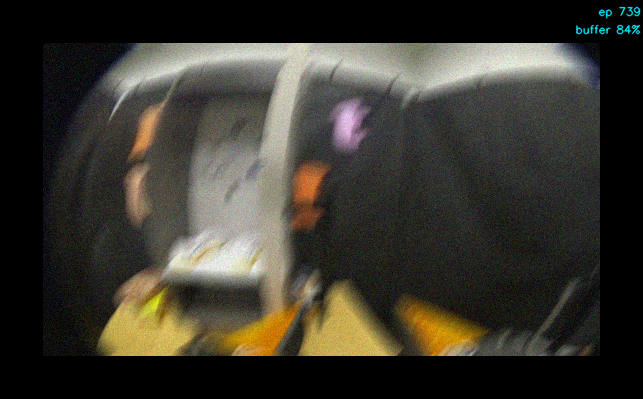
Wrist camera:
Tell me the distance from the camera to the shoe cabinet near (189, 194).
Around 63.9 centimeters
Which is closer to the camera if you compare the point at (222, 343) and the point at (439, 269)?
The point at (222, 343)
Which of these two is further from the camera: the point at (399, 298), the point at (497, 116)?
The point at (399, 298)
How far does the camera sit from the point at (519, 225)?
Around 46.8 centimeters
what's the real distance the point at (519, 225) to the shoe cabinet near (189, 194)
Around 116.9 centimeters
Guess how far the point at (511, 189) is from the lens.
Around 51.2 centimeters
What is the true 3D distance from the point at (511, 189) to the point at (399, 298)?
Around 88.9 centimeters
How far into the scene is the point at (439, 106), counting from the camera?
Around 86.0 centimeters
